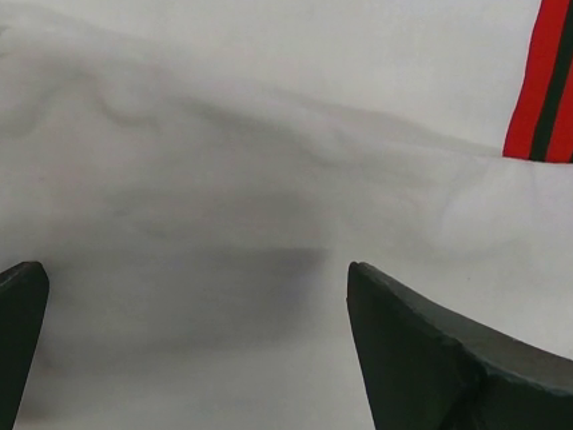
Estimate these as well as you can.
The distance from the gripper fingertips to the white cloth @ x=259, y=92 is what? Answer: My estimate: 0.06 m.
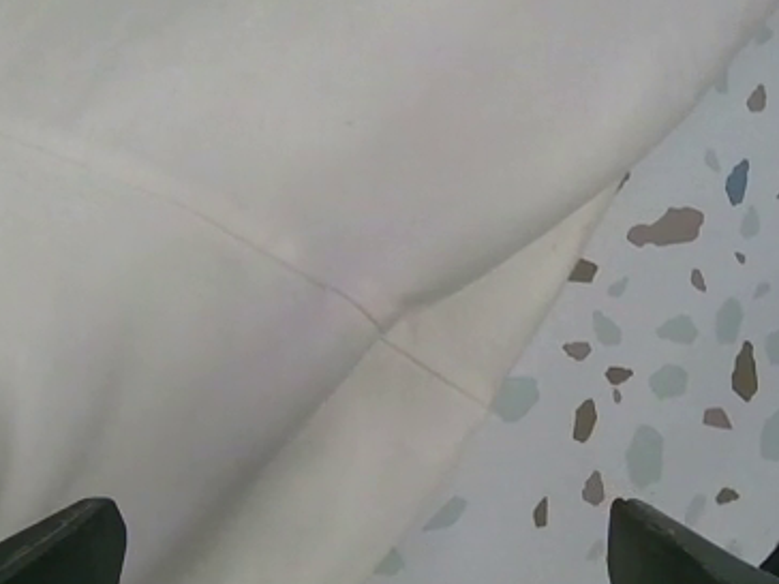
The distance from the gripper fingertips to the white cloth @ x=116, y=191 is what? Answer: My estimate: 0.11 m.
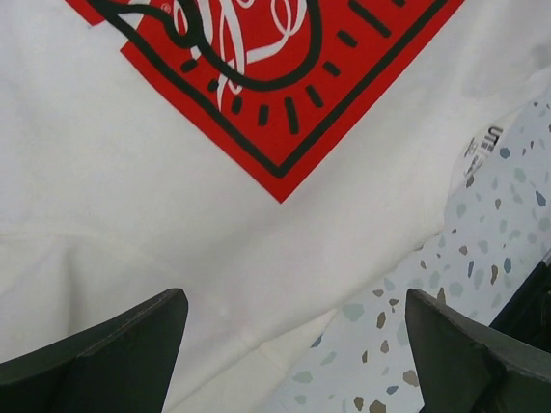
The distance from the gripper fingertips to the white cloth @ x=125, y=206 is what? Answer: My estimate: 0.14 m.
